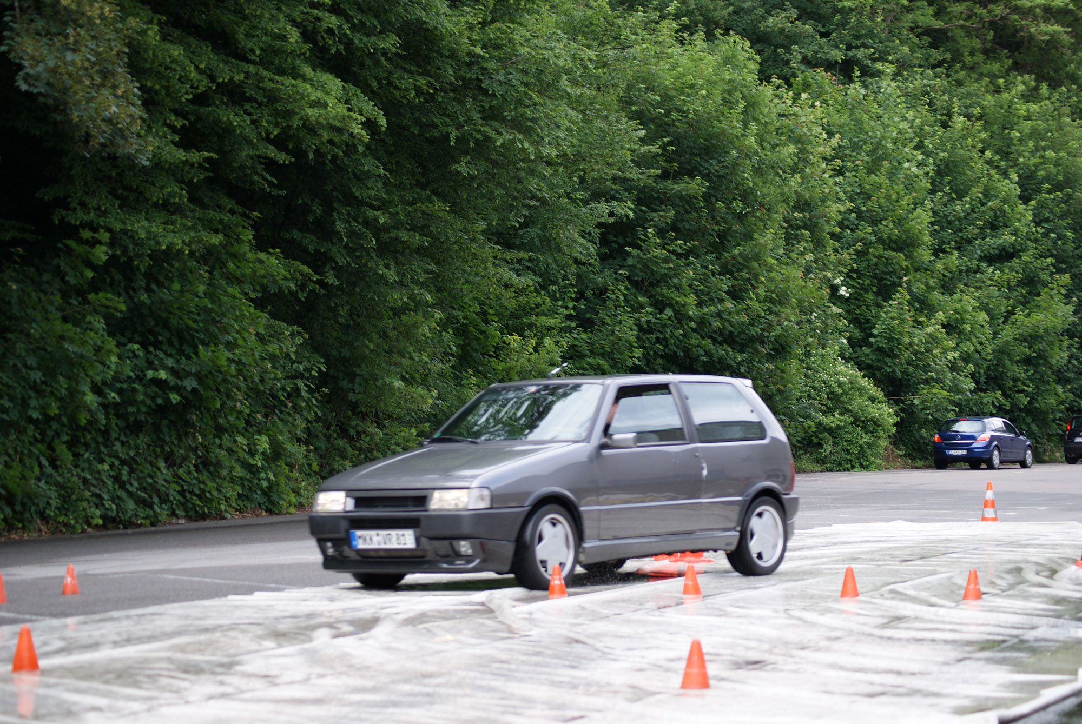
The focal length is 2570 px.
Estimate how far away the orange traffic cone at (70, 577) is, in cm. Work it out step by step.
Edge pixels: (69, 564), (71, 594)
True size ≈ 22.8 cm
Apparent size = √((71 - 69)² + (594 - 564)²) = 30 px
Distance = focal length × true size / apparent size = 2570 × 22.8 / 30 = 1953.2 cm
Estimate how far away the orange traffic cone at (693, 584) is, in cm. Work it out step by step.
Edge pixels: (691, 563), (691, 600)
True size ≈ 26.8 cm
Apparent size = 600 - 563 = 37 px
Distance = focal length × true size / apparent size = 2570 × 26.8 / 37 = 1861.5 cm
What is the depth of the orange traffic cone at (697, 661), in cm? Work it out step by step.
Edge pixels: (695, 638), (695, 689)
True size ≈ 23.7 cm
Apparent size = 689 - 638 = 51 px
Distance = focal length × true size / apparent size = 2570 × 23.7 / 51 = 1194.3 cm
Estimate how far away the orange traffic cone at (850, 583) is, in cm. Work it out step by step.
Edge pixels: (849, 566), (849, 597)
True size ≈ 22.4 cm
Apparent size = 597 - 566 = 31 px
Distance = focal length × true size / apparent size = 2570 × 22.4 / 31 = 1857.0 cm
